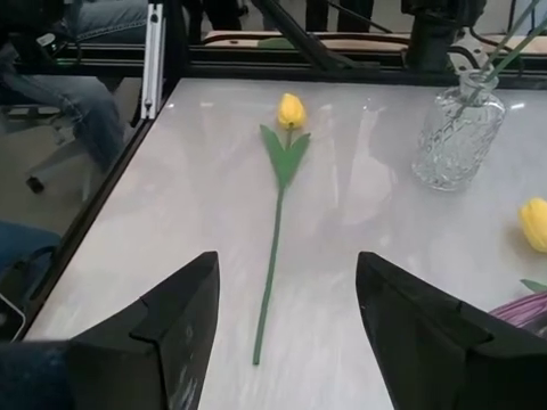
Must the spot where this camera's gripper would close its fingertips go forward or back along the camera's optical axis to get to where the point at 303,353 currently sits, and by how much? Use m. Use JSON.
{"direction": "forward", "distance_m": 0.157}

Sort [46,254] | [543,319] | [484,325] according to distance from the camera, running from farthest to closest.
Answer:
[46,254], [543,319], [484,325]

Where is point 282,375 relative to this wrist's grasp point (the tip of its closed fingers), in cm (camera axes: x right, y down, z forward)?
(0.1, 9.9, 14.6)

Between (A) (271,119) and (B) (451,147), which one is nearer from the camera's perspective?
(B) (451,147)

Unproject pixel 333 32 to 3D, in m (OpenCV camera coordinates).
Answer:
(0.109, -0.317, 0.683)

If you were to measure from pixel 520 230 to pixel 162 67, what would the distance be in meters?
0.45

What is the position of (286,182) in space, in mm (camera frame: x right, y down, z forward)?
(13, -23, 388)

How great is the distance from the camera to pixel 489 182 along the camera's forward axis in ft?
1.27

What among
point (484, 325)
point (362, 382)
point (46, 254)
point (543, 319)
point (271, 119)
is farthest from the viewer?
point (271, 119)

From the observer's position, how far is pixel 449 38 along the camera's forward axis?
19.07 inches

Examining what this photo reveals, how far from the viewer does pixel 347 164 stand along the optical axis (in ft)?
1.34

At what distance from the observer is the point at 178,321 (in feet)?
0.22

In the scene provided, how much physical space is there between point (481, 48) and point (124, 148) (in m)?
0.51

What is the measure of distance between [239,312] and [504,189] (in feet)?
0.96

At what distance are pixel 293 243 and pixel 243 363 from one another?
0.12 m

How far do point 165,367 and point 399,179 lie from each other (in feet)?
1.20

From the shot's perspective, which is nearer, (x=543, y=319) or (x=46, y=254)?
(x=543, y=319)

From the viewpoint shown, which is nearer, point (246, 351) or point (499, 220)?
point (246, 351)

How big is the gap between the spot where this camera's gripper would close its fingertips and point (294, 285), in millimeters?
202

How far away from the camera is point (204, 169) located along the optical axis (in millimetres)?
406

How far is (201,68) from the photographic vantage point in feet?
1.76

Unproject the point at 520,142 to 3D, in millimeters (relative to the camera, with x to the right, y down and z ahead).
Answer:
(280, -71, 432)

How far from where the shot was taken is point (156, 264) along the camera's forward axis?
318 mm

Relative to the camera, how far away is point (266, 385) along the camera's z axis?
250 millimetres

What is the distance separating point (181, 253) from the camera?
326 millimetres

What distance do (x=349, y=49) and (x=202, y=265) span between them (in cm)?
54.7

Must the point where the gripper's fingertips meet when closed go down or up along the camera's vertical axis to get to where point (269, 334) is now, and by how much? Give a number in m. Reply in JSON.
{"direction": "down", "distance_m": 0.078}
